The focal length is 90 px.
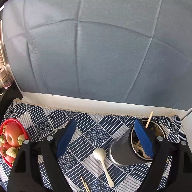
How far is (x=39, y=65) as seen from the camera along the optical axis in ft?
0.934

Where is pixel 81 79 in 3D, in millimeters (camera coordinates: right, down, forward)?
(-53, -62, 327)

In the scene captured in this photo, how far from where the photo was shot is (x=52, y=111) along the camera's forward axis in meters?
0.343

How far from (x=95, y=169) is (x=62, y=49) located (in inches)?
15.38

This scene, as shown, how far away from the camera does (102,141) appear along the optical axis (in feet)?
0.946

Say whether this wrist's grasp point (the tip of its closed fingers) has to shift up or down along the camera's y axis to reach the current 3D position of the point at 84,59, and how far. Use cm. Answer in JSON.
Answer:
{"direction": "up", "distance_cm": 15.0}

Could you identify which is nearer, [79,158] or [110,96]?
[79,158]

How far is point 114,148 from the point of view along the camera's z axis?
22.7 cm

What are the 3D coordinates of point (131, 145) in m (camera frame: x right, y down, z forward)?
(0.069, 0.100, 0.151)

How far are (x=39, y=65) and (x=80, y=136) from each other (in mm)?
306

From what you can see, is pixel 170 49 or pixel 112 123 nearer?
pixel 170 49

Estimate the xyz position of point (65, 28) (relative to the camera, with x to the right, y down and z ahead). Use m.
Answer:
(-0.093, -0.191, 0.197)

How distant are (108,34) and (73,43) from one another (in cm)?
10.5

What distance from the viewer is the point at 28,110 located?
322mm

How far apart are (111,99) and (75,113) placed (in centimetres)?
16.9

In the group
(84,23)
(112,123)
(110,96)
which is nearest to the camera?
(84,23)

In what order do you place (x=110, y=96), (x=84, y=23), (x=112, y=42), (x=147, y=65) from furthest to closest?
(x=110, y=96)
(x=147, y=65)
(x=112, y=42)
(x=84, y=23)

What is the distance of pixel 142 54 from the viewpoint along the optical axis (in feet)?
0.781

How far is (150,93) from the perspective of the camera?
356mm

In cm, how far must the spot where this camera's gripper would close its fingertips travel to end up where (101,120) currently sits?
22.6

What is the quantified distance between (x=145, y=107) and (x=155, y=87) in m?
0.130

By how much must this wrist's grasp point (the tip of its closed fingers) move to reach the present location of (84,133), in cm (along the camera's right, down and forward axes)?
(-5.4, 9.7, 17.4)

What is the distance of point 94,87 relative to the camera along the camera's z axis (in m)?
0.355

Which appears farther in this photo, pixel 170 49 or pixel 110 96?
pixel 110 96

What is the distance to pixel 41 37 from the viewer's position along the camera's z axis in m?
0.210

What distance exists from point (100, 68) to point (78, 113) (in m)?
0.193

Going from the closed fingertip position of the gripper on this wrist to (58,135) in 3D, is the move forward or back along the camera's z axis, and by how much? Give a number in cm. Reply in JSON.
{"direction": "back", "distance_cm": 4.3}
